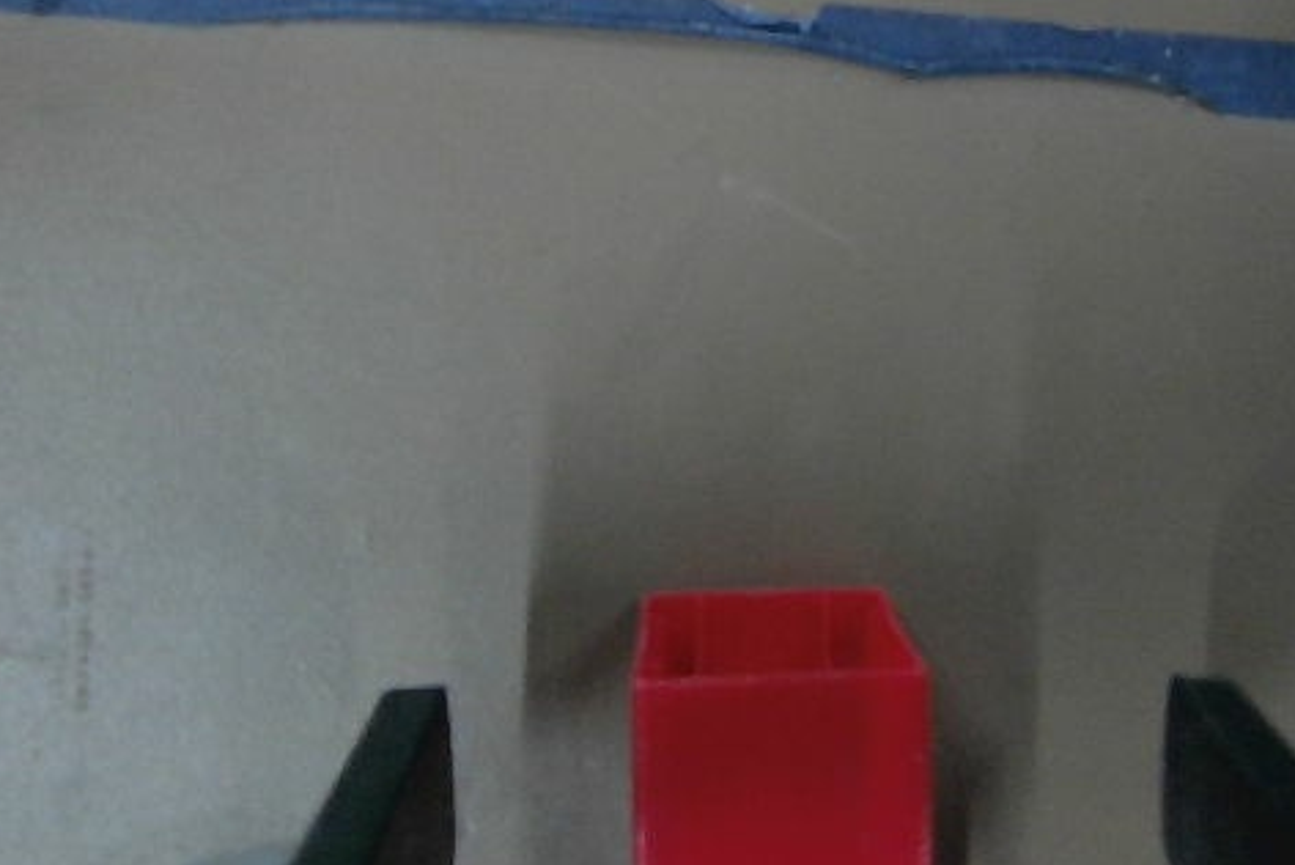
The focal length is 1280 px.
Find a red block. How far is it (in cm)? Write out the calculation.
Pixel: (786, 729)
Opposite edges: (635, 755), (928, 755)
Size in the image = 928 - 635 = 293 px
Actual size ≈ 3.0 cm
Depth = focal length × actual size / size in the image = 1280 × 3.0 / 293 = 13.1 cm
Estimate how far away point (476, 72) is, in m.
0.162
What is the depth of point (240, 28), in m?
0.162
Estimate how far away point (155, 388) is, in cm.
16.1
